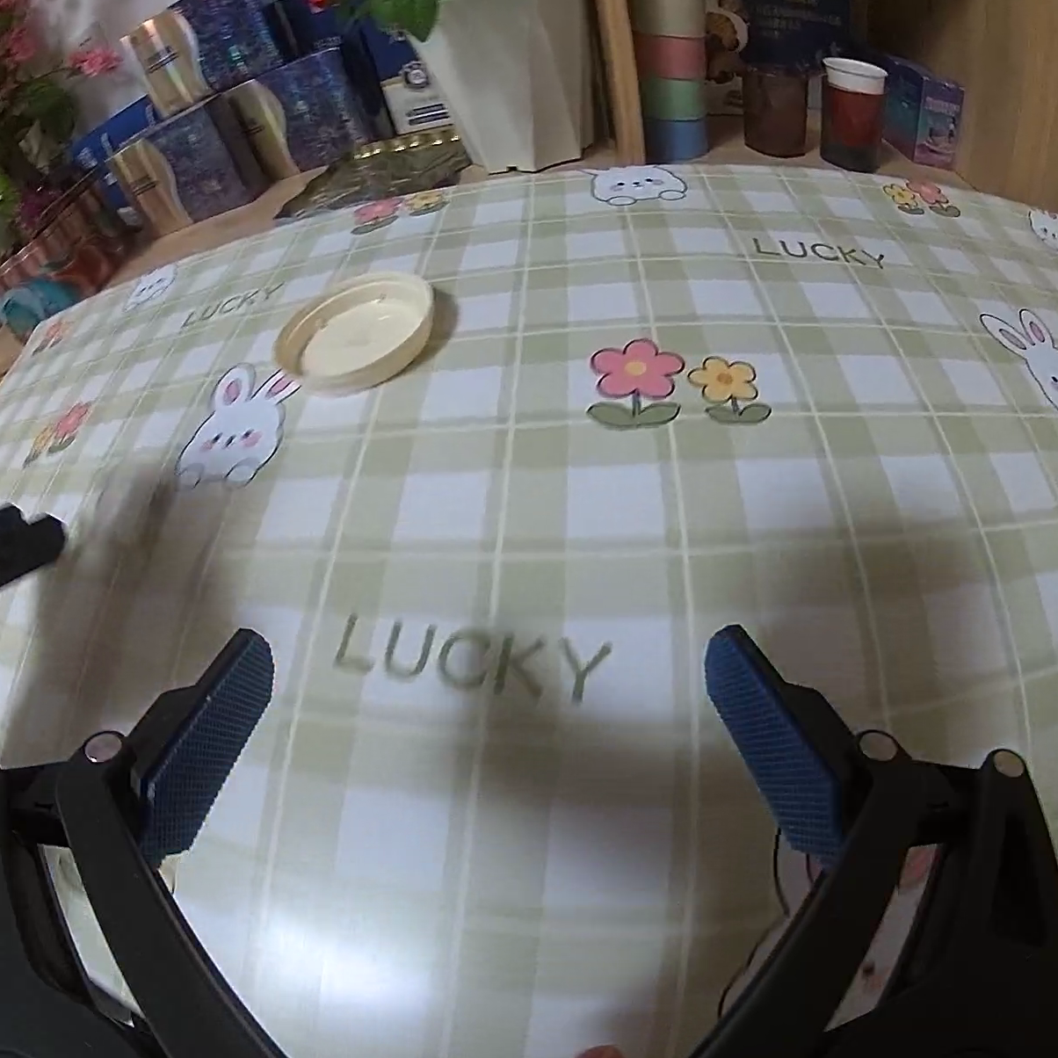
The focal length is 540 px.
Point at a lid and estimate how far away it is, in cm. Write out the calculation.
Position in the image: (365, 331)
Opposite edges: (294, 376), (431, 289)
Size in the image = sqrt((431 - 294)**2 + (376 - 289)**2) = 162 px
Physical size ~ 8.7 cm
Depth = focal length * physical size / size in the image = 540 * 8.7 / 162 = 29.0 cm
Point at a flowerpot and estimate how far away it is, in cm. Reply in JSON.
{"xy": [507, 57], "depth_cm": 34.5}
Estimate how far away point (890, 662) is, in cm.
13.5
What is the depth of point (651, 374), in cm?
22.8
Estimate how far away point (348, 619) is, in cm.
18.8
